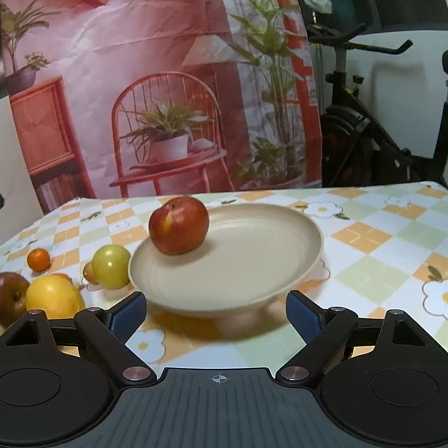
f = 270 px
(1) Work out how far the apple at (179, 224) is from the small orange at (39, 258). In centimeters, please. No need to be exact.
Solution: approx 23 cm
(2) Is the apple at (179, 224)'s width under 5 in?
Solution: Yes
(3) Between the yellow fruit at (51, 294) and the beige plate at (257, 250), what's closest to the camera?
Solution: The yellow fruit is closer.
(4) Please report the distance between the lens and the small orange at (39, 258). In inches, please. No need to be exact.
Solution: Somewhere near 13 in.
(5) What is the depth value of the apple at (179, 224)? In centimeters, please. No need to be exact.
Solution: I'd say 28 cm.
